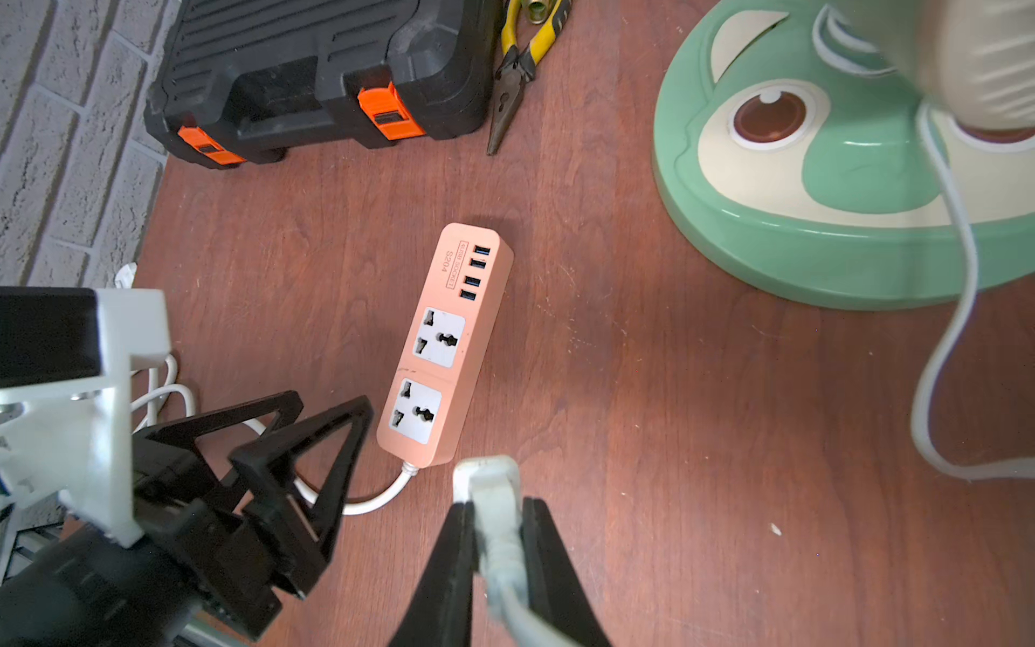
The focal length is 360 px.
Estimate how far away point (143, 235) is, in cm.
50.2
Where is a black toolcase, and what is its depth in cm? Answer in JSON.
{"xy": [278, 75], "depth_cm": 33.0}
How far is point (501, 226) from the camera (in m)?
0.298
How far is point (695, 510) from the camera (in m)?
0.211
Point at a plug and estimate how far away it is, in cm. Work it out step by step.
Position in the image: (461, 295)
Endpoints: (408, 334), (483, 357)
Size in the image = sqrt((483 - 408)**2 + (357 - 334)**2) = 78 px
True size ~ 5.7 cm
Distance from the camera = focal length * true size / size in the image = 360 * 5.7 / 78 = 26.3 cm
